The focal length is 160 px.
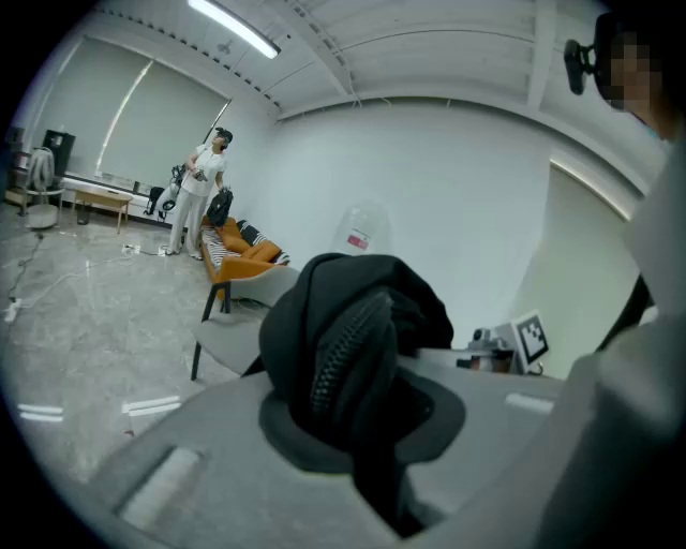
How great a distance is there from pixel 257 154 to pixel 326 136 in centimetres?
174.3

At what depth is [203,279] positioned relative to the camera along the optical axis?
4.869ft

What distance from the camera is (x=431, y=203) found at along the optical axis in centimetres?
105.0

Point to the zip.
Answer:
(349, 354)

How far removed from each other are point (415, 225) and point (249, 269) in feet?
4.654

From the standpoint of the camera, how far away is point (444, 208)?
1.003 metres

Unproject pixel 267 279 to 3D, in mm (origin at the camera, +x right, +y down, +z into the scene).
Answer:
(-489, 40, 910)

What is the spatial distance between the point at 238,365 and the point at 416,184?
60.35 inches

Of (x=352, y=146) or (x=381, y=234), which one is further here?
(x=352, y=146)

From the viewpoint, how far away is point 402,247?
113.1 centimetres

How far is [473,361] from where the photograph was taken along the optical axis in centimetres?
14.1

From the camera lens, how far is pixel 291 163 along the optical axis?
1.950 meters

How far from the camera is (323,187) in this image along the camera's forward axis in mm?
1584

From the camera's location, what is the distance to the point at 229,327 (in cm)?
68.7

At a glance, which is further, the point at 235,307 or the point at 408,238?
the point at 235,307

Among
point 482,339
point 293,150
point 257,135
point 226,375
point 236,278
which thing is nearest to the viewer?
point 482,339

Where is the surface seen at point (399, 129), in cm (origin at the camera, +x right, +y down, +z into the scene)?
(47.6, -136.4, 120.2)

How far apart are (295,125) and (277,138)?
46.0 cm
